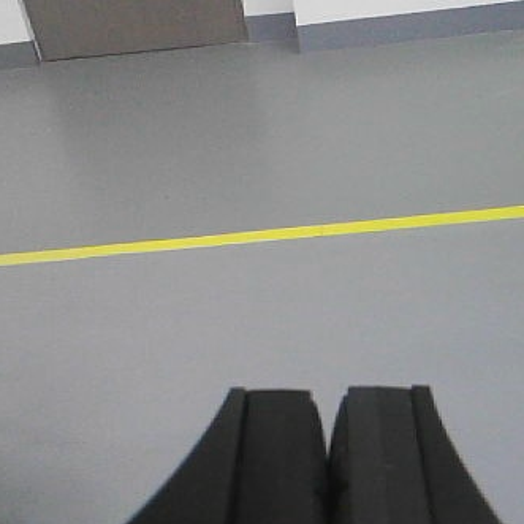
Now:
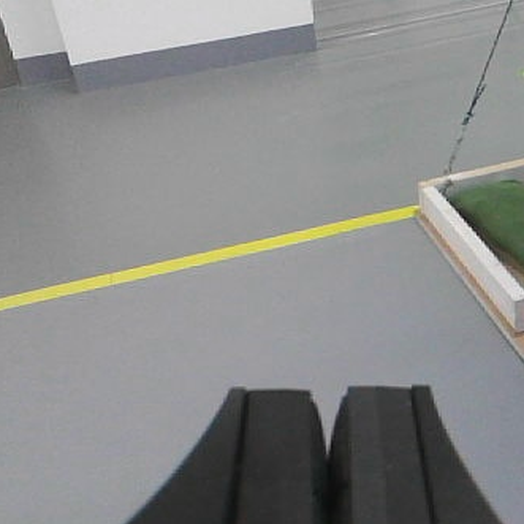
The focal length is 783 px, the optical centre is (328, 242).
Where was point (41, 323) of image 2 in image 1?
[258, 263]
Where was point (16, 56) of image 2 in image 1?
[247, 13]
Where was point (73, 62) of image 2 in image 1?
[299, 22]
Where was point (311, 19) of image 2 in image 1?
out of view
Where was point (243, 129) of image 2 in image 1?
[457, 100]
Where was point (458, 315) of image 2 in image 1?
out of view
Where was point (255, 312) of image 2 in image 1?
[461, 281]
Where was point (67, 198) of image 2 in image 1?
[285, 151]
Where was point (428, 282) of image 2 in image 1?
out of view
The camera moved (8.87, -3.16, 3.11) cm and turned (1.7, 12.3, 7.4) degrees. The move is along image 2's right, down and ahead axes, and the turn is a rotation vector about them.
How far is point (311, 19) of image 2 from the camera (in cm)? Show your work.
In image 1: out of view, so can't triangulate
Estimated depth ≈ 310.0 cm
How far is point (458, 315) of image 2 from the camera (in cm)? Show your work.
In image 1: out of view, so can't triangulate
Estimated depth ≈ 157.7 cm
